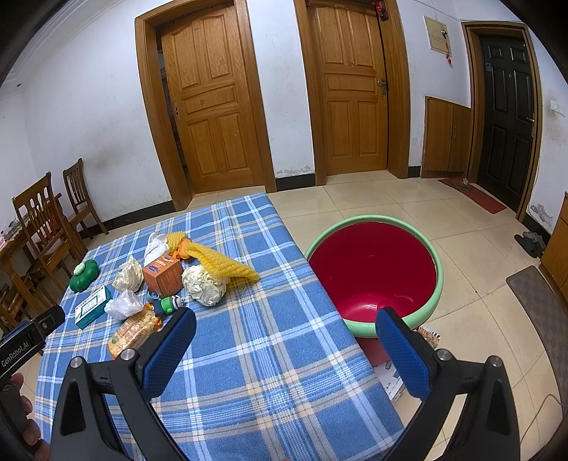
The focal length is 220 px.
is the spot at (211, 284) further away than 10 centimeters from cam
True or false?

true

is the spot at (193, 259) further away than 27 centimeters from cam
True or false?

true

is the spot at (332, 139) further away than 300 centimeters from cam
True or false?

false

is the spot at (373, 178) further away than 100 centimeters from cam
True or false?

true

is the spot at (437, 245) further away than 70 centimeters from cam
True or false?

true

